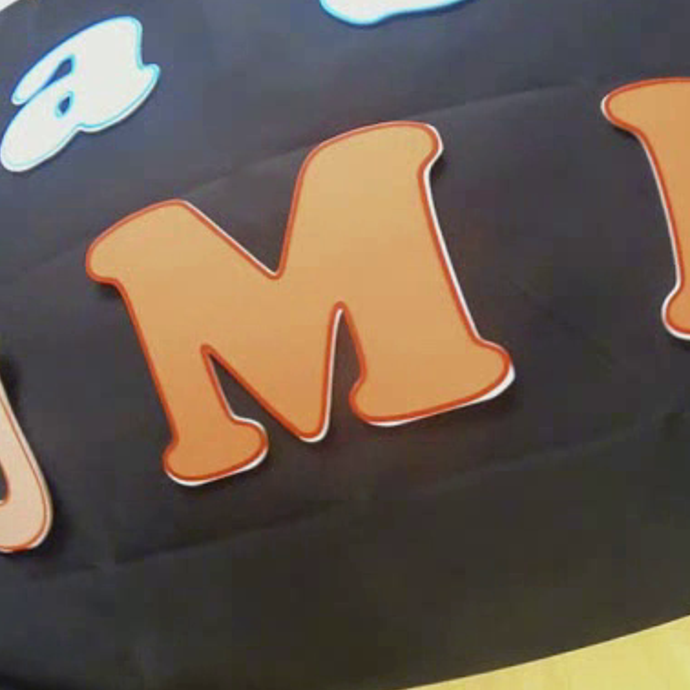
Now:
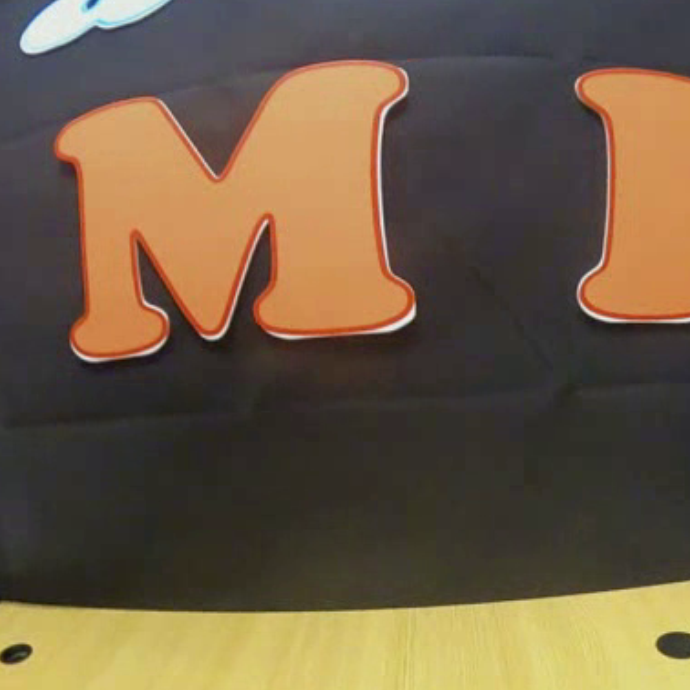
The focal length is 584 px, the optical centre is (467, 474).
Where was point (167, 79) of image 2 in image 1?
[183, 177]
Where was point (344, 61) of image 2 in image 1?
[366, 126]
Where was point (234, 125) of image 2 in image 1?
[274, 214]
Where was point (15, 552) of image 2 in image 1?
[151, 675]
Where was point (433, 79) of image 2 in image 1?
[462, 129]
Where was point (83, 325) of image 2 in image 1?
[174, 451]
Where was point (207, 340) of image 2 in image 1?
[309, 442]
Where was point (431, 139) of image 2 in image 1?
[479, 193]
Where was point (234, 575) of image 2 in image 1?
[387, 658]
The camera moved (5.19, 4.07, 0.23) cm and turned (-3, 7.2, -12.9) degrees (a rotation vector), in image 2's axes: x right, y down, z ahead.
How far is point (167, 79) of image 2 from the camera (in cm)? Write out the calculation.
In image 1: (183, 177)
Lens distortion: too large to triangulate
Depth ≈ 38.1 cm
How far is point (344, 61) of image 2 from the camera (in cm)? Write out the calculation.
In image 1: (366, 126)
Lens distortion: too large to triangulate
Depth ≈ 39.9 cm
